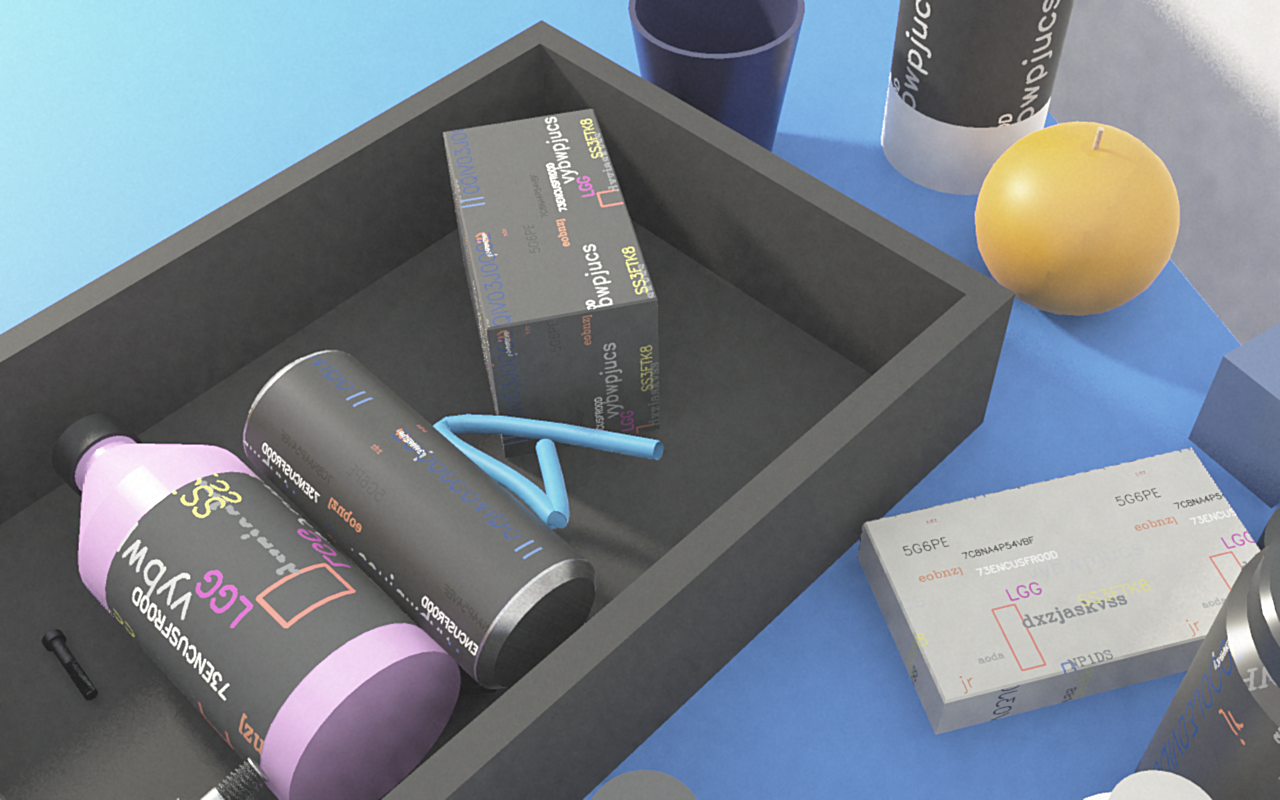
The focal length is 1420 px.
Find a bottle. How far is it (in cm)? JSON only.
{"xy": [255, 615], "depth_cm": 44.7}
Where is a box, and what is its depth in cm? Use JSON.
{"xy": [555, 276], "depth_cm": 53.3}
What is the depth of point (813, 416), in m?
0.585
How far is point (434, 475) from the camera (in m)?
0.469
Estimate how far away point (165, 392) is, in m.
0.584
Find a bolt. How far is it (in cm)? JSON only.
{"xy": [69, 663], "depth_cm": 50.8}
